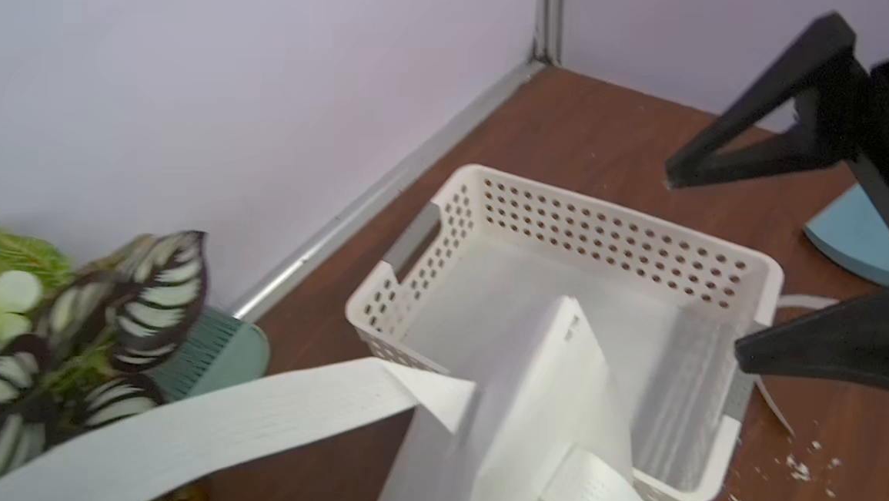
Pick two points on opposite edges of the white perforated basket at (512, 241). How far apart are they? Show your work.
True span: about 29.5 cm
Opposite edges: (418, 216), (744, 405)
Apparent span = sqrt((744 - 418)^2 + (405 - 216)^2) = 377 px
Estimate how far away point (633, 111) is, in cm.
68.5
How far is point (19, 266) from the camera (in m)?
0.280
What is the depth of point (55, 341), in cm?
22.9
